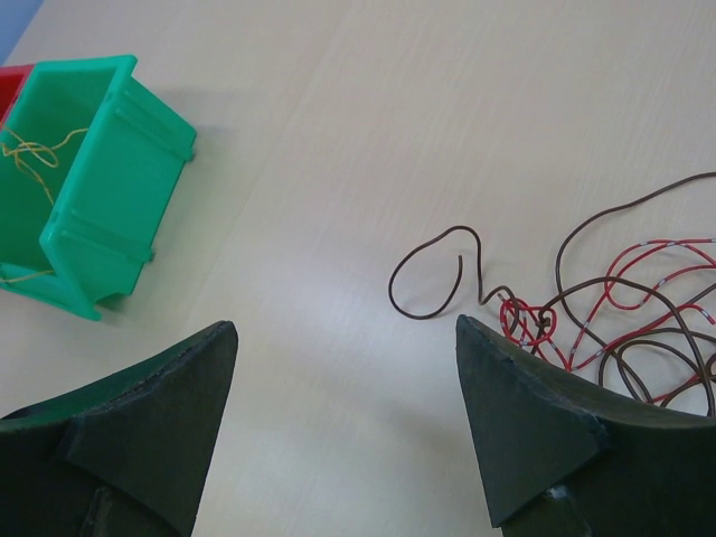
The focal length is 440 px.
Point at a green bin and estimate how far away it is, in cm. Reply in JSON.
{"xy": [81, 248], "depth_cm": 28.1}
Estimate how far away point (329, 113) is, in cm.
31.6
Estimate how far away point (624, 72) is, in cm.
24.0
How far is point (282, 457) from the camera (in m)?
0.246
